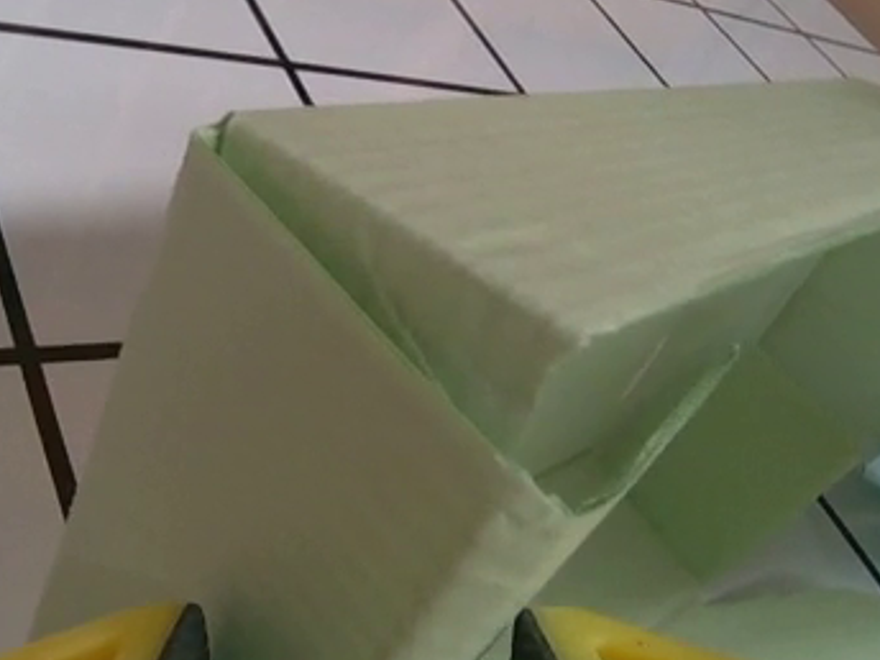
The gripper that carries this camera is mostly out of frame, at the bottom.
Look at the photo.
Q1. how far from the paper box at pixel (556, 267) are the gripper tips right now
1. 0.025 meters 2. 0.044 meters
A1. 2

